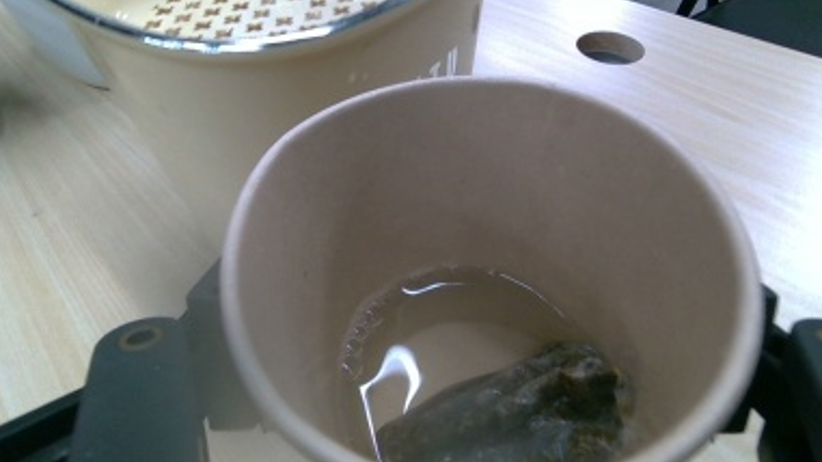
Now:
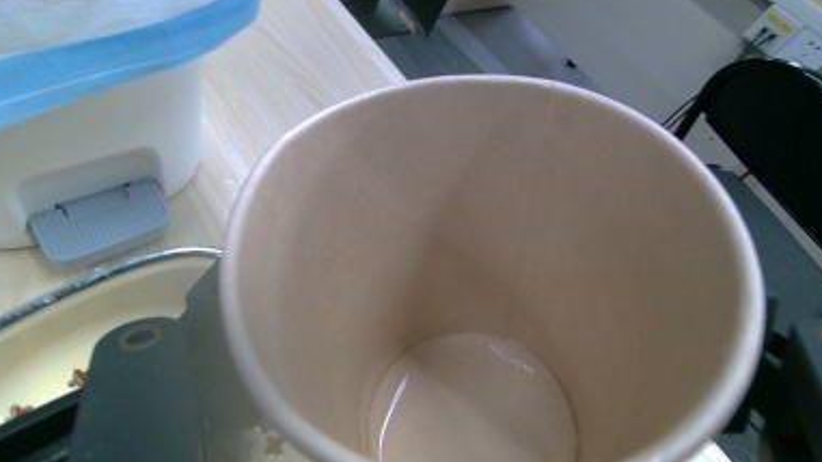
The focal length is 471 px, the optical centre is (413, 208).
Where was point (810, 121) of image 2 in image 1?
out of view
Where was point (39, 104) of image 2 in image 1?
out of view
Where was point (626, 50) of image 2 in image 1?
out of view
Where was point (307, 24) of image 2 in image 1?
out of view
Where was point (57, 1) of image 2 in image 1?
out of view
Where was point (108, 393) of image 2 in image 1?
on the gripper
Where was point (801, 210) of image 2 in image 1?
out of view
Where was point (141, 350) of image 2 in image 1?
on the gripper
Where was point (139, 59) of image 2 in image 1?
out of view
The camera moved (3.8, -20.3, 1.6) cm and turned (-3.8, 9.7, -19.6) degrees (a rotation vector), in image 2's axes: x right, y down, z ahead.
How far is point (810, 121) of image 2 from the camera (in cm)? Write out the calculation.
Match in image 1: out of view, so can't triangulate
Depth ~ 62.0 cm
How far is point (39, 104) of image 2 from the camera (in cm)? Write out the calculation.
Match in image 1: out of view, so can't triangulate
Depth ~ 16.9 cm
